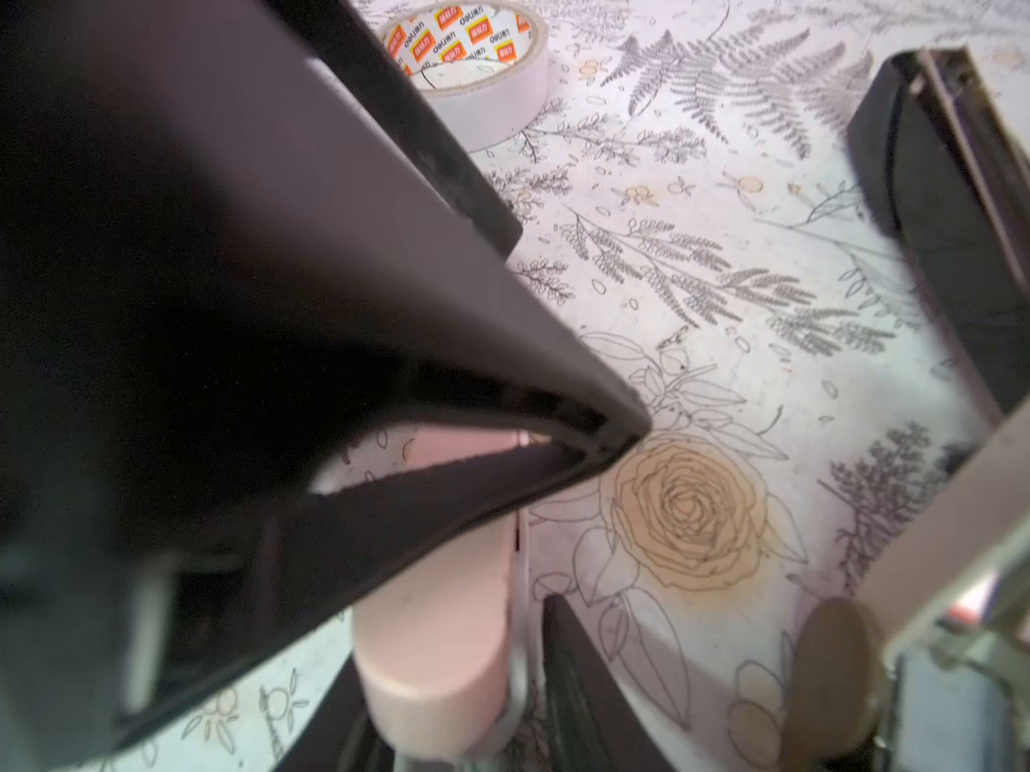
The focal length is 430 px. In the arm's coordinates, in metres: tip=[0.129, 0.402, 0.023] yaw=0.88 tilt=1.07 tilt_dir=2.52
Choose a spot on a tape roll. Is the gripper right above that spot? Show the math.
Tape roll: pixel (469, 52)
Where the gripper would land: (468, 621)
Gap right in the picture ≈ 0.002 m
Gap up in the picture ≈ 0.264 m
Picture right, in the arm's axes = (cos(yaw), sin(yaw)) = (cos(0.88), sin(0.88)) = (0.637, 0.771)
Picture up, in the arm's axes = (-sin(yaw), cos(yaw)) = (-0.771, 0.637)
Move = gap right · picture right + gap up · picture up = 0.002 · (0.637, 0.771) + 0.264 · (-0.771, 0.637) = (-0.202, 0.170) m
Goal = tip + move = (0.129, 0.402) + (-0.202, 0.170) = (-0.073, 0.572) m
Length of the move = √((-0.202)² + 0.170²) = 0.264 m
Lined up (within 0.02 m)? 0.264 ≥ 0.02, so no
